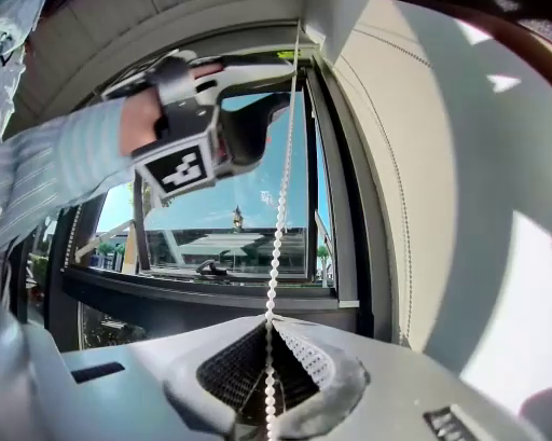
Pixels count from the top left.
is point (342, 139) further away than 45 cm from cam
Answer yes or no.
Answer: no
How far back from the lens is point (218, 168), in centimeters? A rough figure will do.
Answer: 16
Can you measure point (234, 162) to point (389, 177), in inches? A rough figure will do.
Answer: 9
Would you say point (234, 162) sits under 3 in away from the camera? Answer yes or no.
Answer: no
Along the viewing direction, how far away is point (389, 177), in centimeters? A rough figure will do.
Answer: 22
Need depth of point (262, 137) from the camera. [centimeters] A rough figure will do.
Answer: 16
